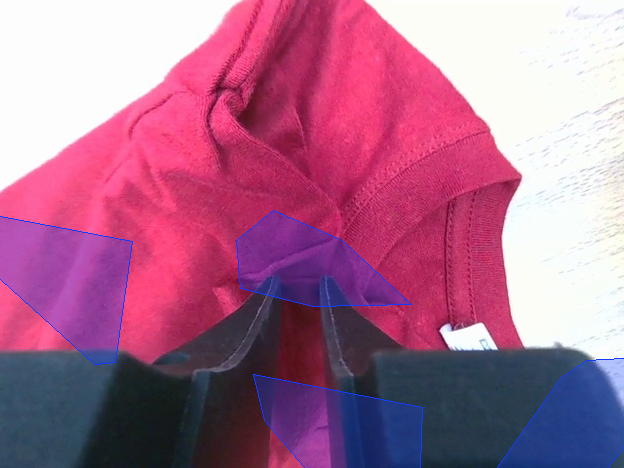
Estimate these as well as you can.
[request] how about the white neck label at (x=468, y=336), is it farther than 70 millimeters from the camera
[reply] yes
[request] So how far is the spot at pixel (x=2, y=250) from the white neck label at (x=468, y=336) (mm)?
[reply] My estimate is 196 millimeters.
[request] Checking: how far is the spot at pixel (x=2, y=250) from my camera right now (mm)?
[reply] 159 millimeters.
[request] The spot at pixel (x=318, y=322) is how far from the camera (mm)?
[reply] 156 millimeters from the camera.
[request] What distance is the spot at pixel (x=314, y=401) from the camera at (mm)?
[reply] Approximately 161 millimeters.
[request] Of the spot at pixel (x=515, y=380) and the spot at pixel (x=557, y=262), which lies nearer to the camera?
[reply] The spot at pixel (x=515, y=380) is closer.
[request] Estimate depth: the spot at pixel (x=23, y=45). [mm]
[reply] I'd estimate 152 millimeters.
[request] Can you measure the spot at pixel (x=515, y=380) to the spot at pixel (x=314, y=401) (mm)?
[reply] approx 142 millimeters
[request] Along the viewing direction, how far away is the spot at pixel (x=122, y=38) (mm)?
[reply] Maybe 150 millimeters.
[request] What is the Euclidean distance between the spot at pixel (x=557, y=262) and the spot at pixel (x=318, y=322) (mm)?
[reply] Just about 102 millimeters.
